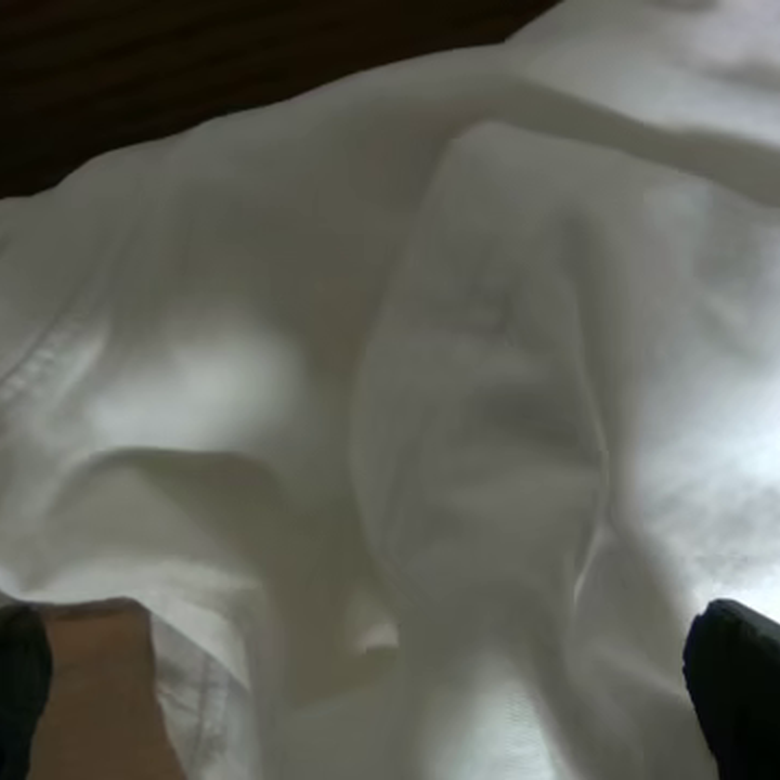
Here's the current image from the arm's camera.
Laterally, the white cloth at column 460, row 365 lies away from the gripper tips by 1.8 centimeters right.
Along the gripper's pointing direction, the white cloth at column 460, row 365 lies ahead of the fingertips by 5.5 centimeters.
